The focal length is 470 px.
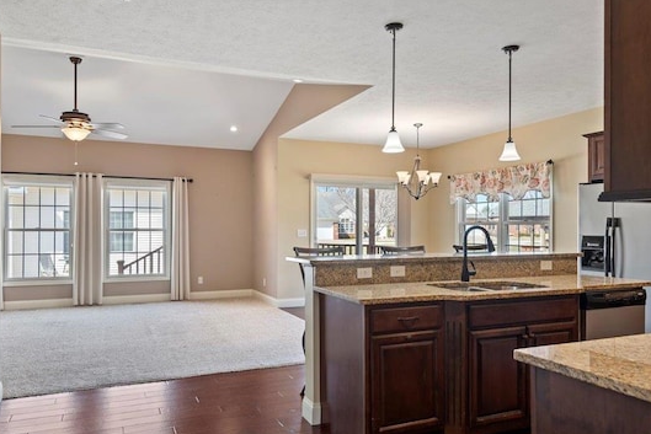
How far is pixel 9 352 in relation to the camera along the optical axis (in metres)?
4.65

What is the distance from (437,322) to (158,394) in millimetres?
2283

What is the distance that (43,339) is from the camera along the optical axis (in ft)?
16.9

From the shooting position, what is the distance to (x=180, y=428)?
9.78 feet

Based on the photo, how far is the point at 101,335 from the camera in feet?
17.9

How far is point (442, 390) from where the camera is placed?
107 inches

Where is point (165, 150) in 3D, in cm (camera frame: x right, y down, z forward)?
(-283, -117, 816)

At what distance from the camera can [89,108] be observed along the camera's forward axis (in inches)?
273

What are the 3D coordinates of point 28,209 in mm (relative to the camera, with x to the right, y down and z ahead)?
(-4831, -121, 7384)

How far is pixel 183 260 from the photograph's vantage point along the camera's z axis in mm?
8081

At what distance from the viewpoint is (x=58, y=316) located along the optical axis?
6.52m

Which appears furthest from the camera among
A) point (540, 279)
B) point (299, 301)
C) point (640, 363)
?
point (299, 301)

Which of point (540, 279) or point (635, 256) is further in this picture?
point (635, 256)

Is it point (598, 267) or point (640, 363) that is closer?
point (640, 363)

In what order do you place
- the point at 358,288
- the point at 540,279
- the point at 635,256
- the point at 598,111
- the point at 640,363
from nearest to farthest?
the point at 640,363
the point at 358,288
the point at 540,279
the point at 635,256
the point at 598,111

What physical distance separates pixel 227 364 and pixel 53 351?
76.6 inches

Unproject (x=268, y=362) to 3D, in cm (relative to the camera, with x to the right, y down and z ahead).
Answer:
(-55, 141, 449)

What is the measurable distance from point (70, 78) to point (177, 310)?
3615mm

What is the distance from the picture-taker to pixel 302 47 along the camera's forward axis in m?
3.84

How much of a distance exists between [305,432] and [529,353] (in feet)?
6.29

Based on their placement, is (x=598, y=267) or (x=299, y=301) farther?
(x=299, y=301)

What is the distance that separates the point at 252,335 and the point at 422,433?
318 centimetres

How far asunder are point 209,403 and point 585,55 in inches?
163
